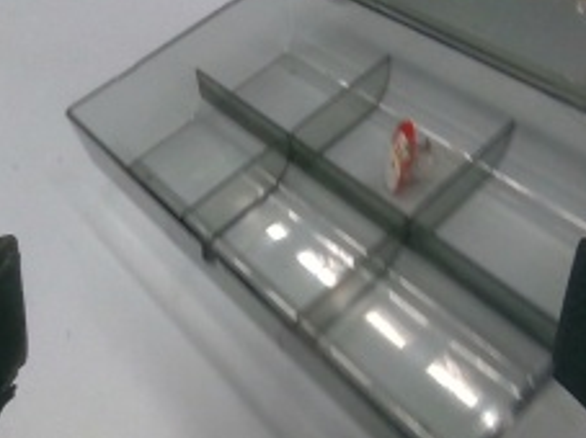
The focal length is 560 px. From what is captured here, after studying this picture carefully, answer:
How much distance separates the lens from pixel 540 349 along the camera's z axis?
0.617 feet

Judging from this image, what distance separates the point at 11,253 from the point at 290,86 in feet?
0.678

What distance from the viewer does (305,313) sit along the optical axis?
177 millimetres

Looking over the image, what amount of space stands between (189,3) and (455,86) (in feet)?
0.549

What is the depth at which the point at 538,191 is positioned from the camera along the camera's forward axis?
0.731 feet

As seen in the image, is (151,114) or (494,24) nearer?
(151,114)

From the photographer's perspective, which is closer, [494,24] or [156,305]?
[156,305]

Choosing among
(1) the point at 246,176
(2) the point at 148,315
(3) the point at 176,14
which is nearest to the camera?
(2) the point at 148,315

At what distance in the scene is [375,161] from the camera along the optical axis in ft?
0.780

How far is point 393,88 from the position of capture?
9.99 inches

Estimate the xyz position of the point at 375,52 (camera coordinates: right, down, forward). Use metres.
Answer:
(0.036, -0.074, 0.255)

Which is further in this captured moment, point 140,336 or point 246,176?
point 246,176

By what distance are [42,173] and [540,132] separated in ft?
0.694

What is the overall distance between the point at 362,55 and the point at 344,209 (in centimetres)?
8.2

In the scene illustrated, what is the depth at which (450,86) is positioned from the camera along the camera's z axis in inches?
9.22

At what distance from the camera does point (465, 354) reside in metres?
0.190

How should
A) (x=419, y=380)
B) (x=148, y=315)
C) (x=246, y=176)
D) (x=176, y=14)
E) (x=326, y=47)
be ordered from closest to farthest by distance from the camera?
(x=419, y=380) < (x=148, y=315) < (x=246, y=176) < (x=326, y=47) < (x=176, y=14)

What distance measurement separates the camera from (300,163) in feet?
0.763

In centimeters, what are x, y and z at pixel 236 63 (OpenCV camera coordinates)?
(-2.7, -7.3, 26.1)

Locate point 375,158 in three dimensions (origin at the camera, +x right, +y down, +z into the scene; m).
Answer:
(0.033, -0.025, 0.238)

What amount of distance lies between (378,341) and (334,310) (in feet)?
0.059

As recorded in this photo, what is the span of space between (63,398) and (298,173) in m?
0.125

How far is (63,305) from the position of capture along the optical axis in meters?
0.212
